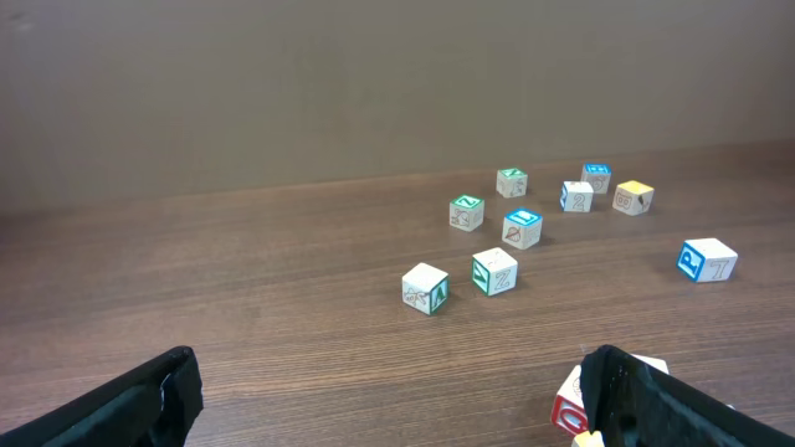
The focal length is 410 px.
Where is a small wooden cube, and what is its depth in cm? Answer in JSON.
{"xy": [634, 196], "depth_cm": 47.4}
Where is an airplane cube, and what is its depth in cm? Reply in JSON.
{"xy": [523, 222], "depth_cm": 42.6}
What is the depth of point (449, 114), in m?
0.591
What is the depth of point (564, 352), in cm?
30.7
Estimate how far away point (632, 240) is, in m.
0.437
